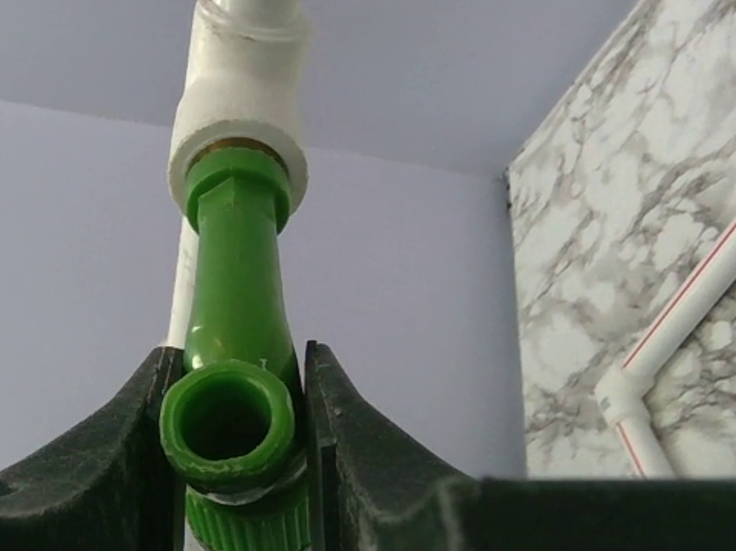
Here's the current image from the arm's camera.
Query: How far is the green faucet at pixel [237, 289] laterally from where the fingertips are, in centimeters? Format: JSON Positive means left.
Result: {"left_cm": 0.2}
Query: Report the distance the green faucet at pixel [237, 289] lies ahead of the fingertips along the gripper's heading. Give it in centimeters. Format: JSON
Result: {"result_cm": 0.5}
